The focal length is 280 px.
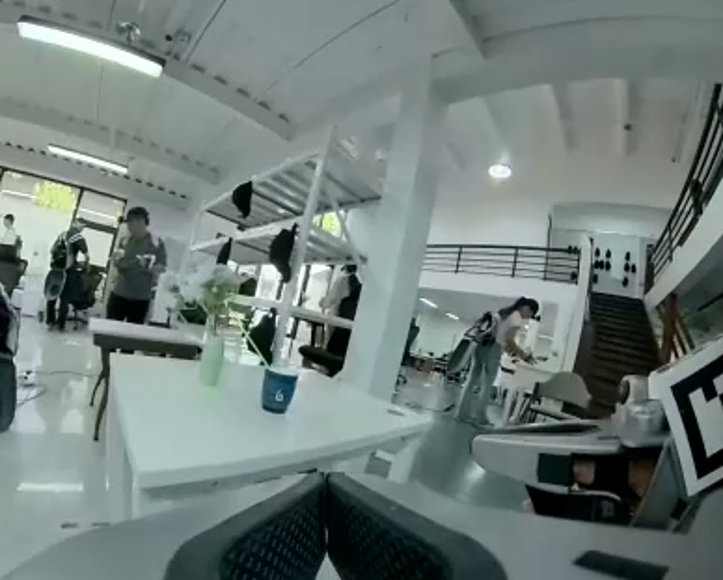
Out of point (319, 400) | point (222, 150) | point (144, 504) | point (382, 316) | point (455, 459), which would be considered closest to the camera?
point (144, 504)

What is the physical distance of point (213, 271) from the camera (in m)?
0.648

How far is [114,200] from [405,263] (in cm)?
664.9

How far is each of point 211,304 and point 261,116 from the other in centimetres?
302.2

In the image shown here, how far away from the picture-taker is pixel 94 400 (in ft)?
5.367

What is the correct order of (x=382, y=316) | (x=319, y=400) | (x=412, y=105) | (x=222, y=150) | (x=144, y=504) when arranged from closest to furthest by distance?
1. (x=144, y=504)
2. (x=319, y=400)
3. (x=382, y=316)
4. (x=412, y=105)
5. (x=222, y=150)

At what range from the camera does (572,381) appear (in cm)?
244.1

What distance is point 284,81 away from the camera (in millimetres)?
2475

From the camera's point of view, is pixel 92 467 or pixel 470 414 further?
pixel 470 414

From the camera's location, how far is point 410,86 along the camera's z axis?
1.999 metres

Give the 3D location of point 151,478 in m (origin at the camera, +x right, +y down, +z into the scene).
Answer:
(-0.273, 0.242, 0.257)

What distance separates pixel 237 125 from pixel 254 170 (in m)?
0.875

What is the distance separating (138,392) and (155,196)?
6573 millimetres

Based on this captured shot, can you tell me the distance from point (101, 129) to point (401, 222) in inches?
191.30

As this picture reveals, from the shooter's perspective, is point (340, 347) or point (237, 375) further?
point (340, 347)

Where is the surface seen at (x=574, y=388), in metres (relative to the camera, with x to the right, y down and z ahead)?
(2.124, 0.876, 2.374)

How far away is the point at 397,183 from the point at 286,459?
1747 millimetres

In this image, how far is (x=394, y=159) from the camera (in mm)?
1899

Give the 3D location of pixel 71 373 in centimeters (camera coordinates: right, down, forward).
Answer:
(-300.0, 75.6, 195.1)

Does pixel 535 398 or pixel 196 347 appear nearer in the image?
pixel 196 347

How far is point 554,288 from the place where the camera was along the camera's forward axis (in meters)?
6.225

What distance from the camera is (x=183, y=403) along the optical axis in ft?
1.655

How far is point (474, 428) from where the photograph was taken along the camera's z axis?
3.213 m
